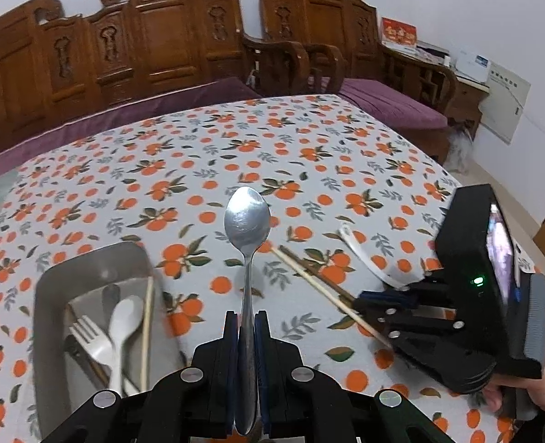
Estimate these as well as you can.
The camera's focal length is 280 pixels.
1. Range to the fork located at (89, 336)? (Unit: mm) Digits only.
195
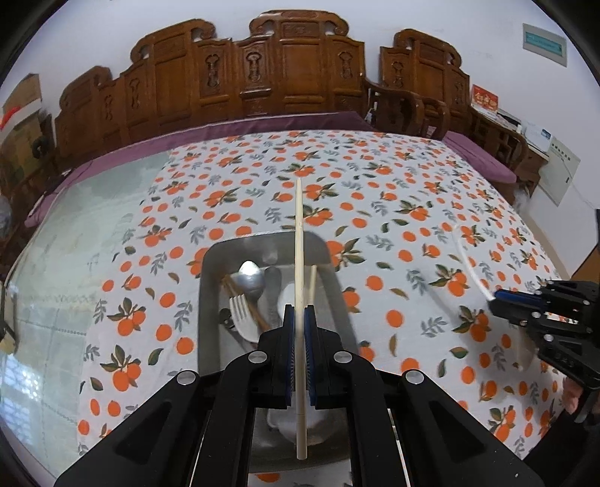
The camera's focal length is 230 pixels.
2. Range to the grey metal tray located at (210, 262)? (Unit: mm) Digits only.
220
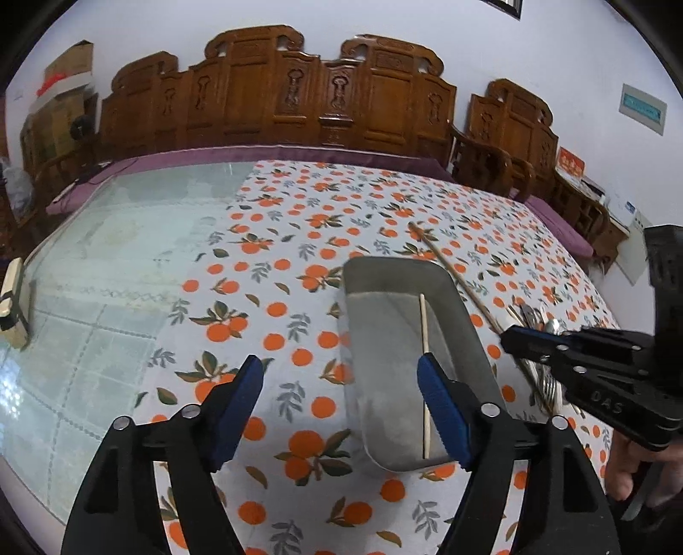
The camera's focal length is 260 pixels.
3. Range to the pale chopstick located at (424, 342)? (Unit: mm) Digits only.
268
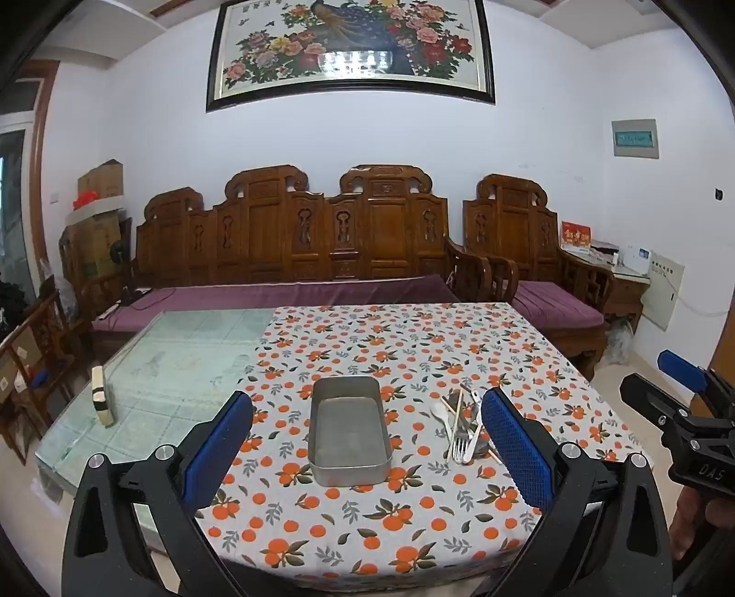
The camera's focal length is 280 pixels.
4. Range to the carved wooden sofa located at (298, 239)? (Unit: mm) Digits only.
1528
